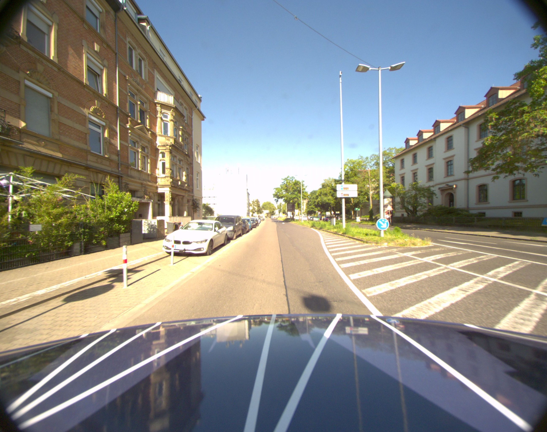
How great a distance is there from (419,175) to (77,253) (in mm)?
43958

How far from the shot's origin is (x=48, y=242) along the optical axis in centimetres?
635

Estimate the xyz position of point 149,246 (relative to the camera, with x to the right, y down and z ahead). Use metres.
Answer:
(-6.78, 1.52, 10.44)

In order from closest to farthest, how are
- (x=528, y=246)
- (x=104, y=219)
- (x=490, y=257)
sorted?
1. (x=490, y=257)
2. (x=104, y=219)
3. (x=528, y=246)

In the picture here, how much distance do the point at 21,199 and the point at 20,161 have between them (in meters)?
2.77

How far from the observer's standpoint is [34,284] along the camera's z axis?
15.4ft

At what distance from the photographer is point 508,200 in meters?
21.2

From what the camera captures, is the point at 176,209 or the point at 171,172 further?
the point at 176,209

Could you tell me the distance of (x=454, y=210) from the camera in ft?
79.1

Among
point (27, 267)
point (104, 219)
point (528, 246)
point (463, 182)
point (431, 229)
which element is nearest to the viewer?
point (27, 267)

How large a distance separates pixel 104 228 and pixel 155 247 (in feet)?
7.50

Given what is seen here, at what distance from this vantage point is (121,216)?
905cm

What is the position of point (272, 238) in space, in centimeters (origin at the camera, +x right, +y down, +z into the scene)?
(-13, 154, 1442)

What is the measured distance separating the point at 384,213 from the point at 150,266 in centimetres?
3065

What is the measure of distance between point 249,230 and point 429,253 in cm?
1634

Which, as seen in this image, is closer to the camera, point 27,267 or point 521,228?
point 27,267

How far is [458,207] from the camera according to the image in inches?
1042

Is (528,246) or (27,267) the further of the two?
(528,246)

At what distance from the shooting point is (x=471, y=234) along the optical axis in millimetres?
15206

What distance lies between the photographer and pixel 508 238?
1286 cm

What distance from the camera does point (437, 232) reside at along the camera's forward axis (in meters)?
18.3

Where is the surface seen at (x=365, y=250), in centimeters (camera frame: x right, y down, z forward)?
(456, 160, 960)

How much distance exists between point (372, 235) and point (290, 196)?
1148 inches
